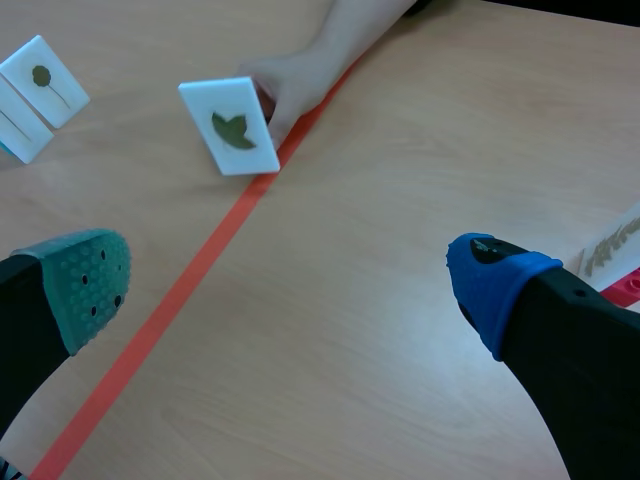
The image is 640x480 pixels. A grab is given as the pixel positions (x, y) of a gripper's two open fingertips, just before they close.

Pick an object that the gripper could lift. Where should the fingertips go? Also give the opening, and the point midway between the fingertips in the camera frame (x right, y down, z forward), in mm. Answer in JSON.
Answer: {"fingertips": [[180, 116], [270, 112]], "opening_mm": 77, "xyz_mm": [-84, -103, 325]}

